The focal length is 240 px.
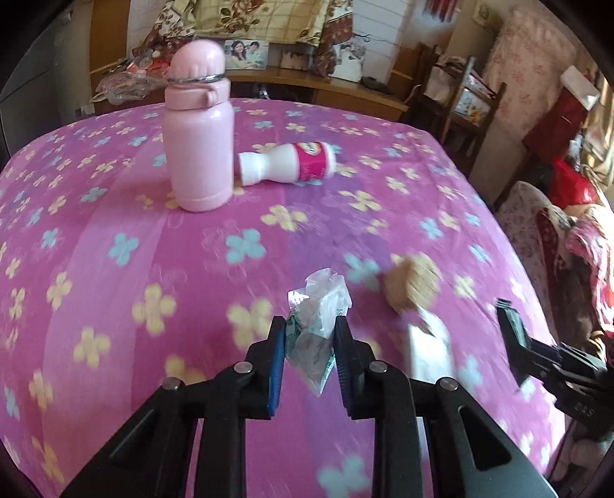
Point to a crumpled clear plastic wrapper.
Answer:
[321, 318]

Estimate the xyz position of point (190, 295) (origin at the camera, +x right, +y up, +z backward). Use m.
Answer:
(-0.093, -0.026, -0.172)

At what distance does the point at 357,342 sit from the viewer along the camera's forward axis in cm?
9.3

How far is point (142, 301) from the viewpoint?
0.519 ft

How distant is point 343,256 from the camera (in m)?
0.227

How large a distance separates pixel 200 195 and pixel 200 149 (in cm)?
5.0

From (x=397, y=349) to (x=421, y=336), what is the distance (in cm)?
2.4

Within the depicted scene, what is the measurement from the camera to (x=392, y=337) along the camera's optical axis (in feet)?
0.607

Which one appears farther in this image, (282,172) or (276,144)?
(276,144)

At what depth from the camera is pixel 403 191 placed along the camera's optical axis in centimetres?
32.6

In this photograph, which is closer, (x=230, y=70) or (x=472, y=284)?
(x=472, y=284)

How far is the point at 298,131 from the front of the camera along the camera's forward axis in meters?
0.384

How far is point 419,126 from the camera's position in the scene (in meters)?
1.221

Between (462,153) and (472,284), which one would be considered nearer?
(472,284)

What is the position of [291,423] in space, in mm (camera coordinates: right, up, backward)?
(-10, -109, -132)

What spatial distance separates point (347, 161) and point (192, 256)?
10.72 inches

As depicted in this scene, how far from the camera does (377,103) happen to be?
41.85 inches

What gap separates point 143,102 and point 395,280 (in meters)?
1.360
